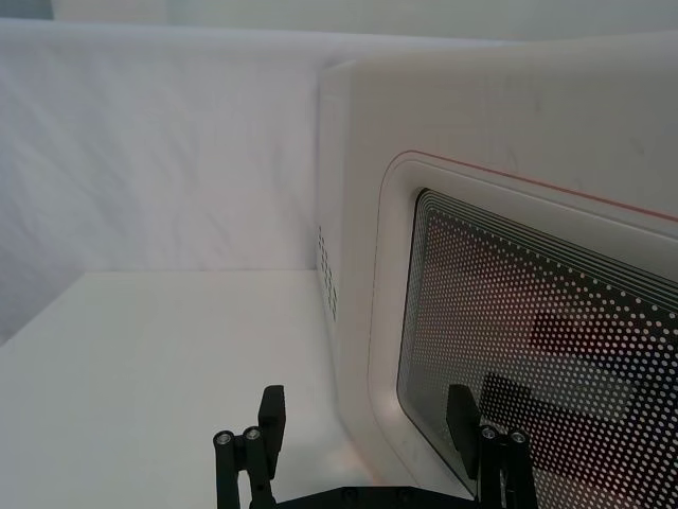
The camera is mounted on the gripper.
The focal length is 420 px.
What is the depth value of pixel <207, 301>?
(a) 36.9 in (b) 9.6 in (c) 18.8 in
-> c
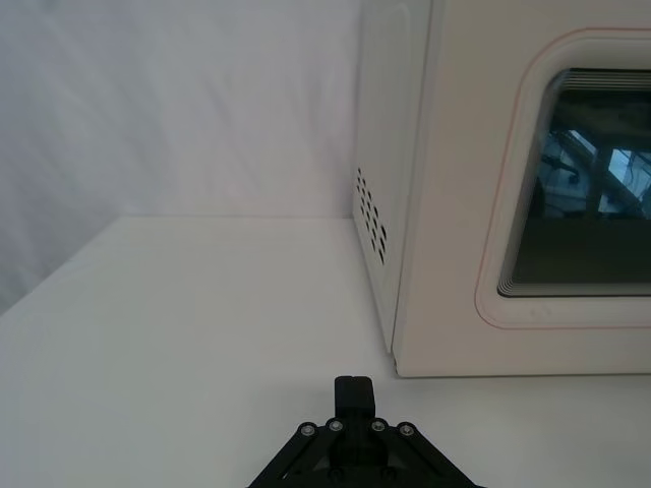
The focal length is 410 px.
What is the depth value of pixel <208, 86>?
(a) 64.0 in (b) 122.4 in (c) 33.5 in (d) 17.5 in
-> d
